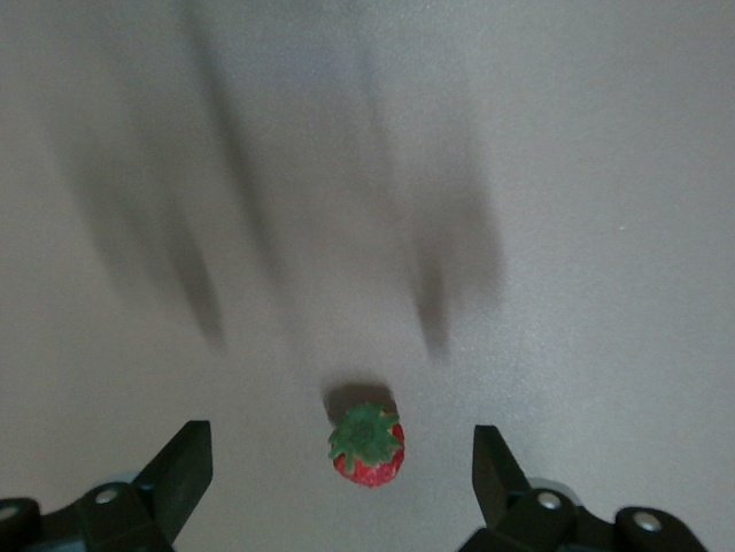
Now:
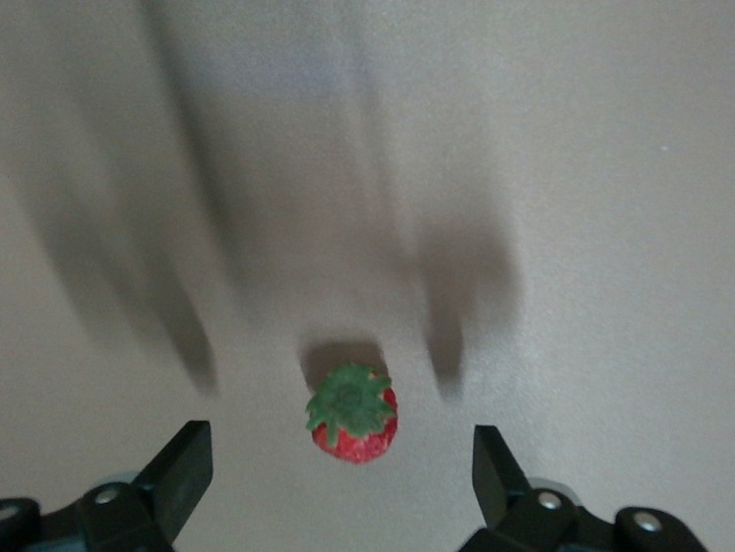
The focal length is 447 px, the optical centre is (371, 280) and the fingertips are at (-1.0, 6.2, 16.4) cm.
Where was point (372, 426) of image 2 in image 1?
[383, 456]
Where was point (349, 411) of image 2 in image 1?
[364, 443]
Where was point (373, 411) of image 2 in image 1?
[384, 444]
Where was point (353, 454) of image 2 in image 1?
[367, 480]
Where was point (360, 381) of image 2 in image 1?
[372, 418]
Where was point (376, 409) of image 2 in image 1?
[386, 443]
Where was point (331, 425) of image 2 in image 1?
[349, 455]
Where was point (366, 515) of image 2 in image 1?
[380, 532]
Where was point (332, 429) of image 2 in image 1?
[350, 458]
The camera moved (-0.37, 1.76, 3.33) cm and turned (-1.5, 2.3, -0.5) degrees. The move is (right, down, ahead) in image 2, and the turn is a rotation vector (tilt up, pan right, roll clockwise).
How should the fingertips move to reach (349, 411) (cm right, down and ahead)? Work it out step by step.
Same point in image 1: (364, 443)
Lens distortion: small
Corrected for the turn = (364, 443) rotated by (1.5, -2.3, 0.5) degrees = (345, 430)
Parallax in y = 430 - 411 = 19 px
Pixels from centre = 430 - 280 = 150 px
Depth = (focal length · move down - pixels from centre · move ahead) / parallax = (447 · 1.76 - 150 · 3.33) / 19 = (786.72 - 499.5) / 19 = 287.22 / 19 = 15.1 cm
Right of the camera = (x - centre x) · depth / focal length = (349 - 371) · 15.1 / 447 = -0.7 cm
Down from the camera = (y - centre y) · depth / focal length = (411 - 280) · 15.1 / 447 = 4.4 cm
From the fingertips = (right, down, depth) - fingertips = (-0.7, 4.4, 15.1) - (-1.0, 6.2, 16.4) = (0.3, -1.8, -1.3) cm
Between the fingers? no
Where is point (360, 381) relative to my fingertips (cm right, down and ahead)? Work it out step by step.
Same point in image 1: (372, 418)
Lens distortion: small
Corrected for the turn = (372, 418) rotated by (1.5, -2.3, 0.5) degrees = (353, 405)
Parallax in y = 405 - 381 = 24 px
Pixels from centre = 405 - 280 = 125 px
Depth = (focal length · move down - pixels from centre · move ahead) / parallax = (447 · 1.76 - 125 · 3.33) / 24 = (786.72 - 416.25) / 24 = 370.47 / 24 = 15.4 cm
Right of the camera = (x - centre x) · depth / focal length = (360 - 371) · 15.4 / 447 = -0.4 cm
Down from the camera = (y - centre y) · depth / focal length = (381 - 280) · 15.4 / 447 = 3.5 cm
From the fingertips = (right, down, depth) - fingertips = (-0.4, 3.5, 15.4) - (-1.0, 6.2, 16.4) = (0.6, -2.7, -1.0) cm
Between the fingers? no
